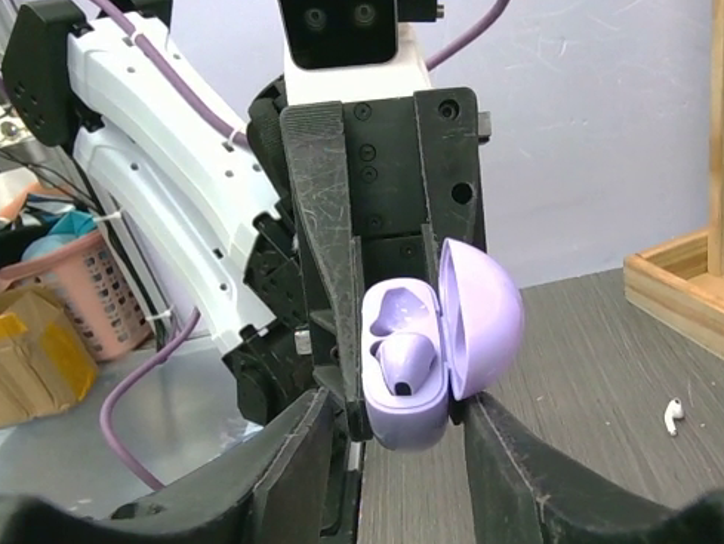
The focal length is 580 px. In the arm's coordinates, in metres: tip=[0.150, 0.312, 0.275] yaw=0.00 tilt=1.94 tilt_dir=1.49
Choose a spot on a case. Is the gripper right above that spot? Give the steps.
Case: at (407, 399)
Spot straight below the gripper: (396, 400)
Offset right in the image ≈ 0.005 m
Offset up in the image ≈ -0.013 m
Image right, in the arm's axes = (cos(yaw), sin(yaw)) = (cos(0.00), sin(0.00)) = (1.000, 0.000)
Image up, in the arm's axes = (-sin(yaw), cos(yaw)) = (0.000, 1.000)
Move = offset right * image right + offset up * image up = 0.005 * (1.000, 0.000) + (-0.013) * (0.000, 1.000) = (0.005, -0.013) m
New position = tip + move = (0.150, 0.312) + (0.005, -0.013) = (0.155, 0.299) m
Length of the move = sqrt(0.005^2 + (-0.013)^2) = 0.014 m
Lined up (within 0.02 m)? 0.014 < 0.02, so yes
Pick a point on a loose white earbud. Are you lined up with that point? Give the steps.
Loose white earbud: at (671, 414)
Spot straight below the gripper: (396, 400)
Offset right in the image ≈ 0.178 m
Offset up in the image ≈ 0.263 m, ignoring height (the point only appears below the landing spot because of the viewpoint)
Image right, in the arm's axes = (cos(yaw), sin(yaw)) = (cos(0.00), sin(0.00)) = (1.000, 0.000)
Image up, in the arm's axes = (-sin(yaw), cos(yaw)) = (0.000, 1.000)
Move = offset right * image right + offset up * image up = 0.178 * (1.000, 0.000) + 0.263 * (0.000, 1.000) = (0.178, 0.263) m
New position = tip + move = (0.150, 0.312) + (0.178, 0.263) = (0.328, 0.575) m
Length of the move = sqrt(0.178^2 + 0.263^2) = 0.318 m
Lined up (within 0.02 m)? 0.318 >= 0.02, so no
